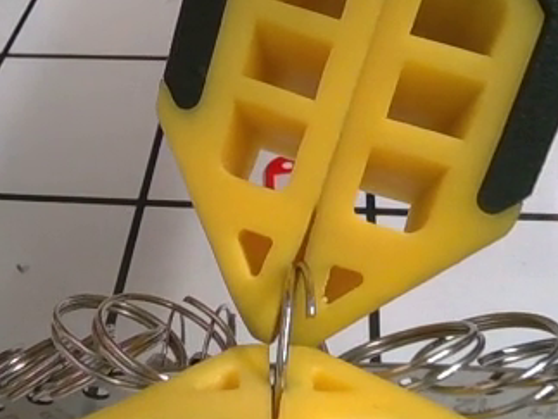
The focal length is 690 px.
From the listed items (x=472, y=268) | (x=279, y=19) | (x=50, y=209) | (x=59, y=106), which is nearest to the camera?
(x=279, y=19)

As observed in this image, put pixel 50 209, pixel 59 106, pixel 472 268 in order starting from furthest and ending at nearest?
1. pixel 59 106
2. pixel 50 209
3. pixel 472 268

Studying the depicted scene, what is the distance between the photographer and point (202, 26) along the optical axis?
91 mm

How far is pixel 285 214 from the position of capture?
0.094 metres

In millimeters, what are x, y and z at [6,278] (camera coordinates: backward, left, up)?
(-279, 111, -28)

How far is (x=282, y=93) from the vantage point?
91 millimetres

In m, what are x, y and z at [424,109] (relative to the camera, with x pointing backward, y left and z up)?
(-0.098, -0.021, 0.014)

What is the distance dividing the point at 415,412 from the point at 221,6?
56 millimetres

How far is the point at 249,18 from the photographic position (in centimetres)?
9.0

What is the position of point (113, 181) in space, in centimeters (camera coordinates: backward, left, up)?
(-31.0, 7.6, 1.3)

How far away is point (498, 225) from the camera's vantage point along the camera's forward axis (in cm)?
9.1

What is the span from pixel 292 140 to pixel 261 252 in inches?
0.66

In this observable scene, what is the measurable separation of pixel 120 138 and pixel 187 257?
3.15 inches

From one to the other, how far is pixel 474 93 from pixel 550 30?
0.040 feet

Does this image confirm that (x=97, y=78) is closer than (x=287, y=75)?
No

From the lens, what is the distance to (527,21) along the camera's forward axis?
85 mm

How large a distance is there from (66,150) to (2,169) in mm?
30

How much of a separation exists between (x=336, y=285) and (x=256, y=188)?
18 millimetres

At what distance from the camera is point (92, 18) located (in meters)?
0.390

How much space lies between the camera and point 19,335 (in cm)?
26.4

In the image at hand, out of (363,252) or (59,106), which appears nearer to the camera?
(363,252)

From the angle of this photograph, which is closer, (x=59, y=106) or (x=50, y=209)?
(x=50, y=209)

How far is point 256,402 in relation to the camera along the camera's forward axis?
78 millimetres
